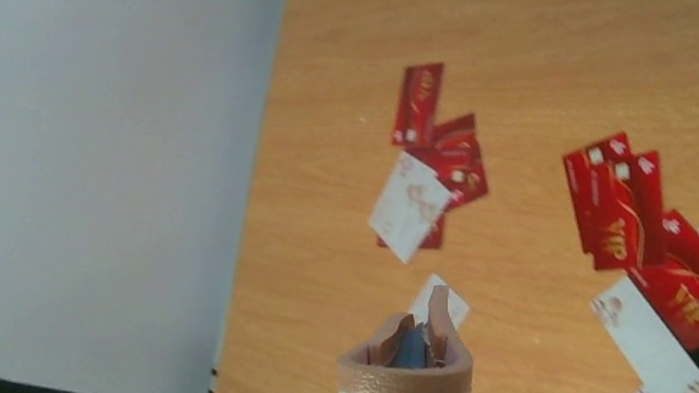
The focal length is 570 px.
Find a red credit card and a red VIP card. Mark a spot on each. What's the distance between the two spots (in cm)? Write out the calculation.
Red credit card: pixel (696, 293), depth ~ 38.1 cm
Red VIP card: pixel (422, 83), depth ~ 57.2 cm
Offset across the image ~ 26.8 cm
Depth offset = 57.2 - 38.1 = 19.1 cm
Straight-line distance = sqrt(offset across the image**2 + depth offset**2) = sqrt(26.8**2 + 19.1**2) = 32.9 cm
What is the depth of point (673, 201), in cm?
39.8
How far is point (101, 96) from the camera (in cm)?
67.3
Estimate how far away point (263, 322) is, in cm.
70.1
